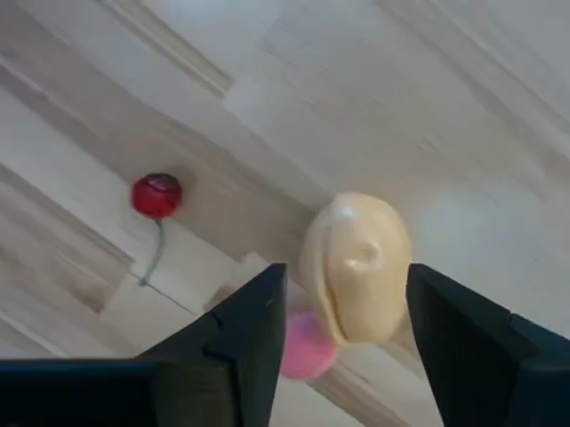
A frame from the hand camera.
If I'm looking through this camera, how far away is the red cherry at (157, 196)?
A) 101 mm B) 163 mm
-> B
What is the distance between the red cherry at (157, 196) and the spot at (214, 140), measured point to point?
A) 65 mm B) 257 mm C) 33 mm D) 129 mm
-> C
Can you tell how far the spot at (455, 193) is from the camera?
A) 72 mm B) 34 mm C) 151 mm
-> C
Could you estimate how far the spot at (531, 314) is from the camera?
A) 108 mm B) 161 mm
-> B
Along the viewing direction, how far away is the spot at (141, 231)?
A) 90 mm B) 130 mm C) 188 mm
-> C
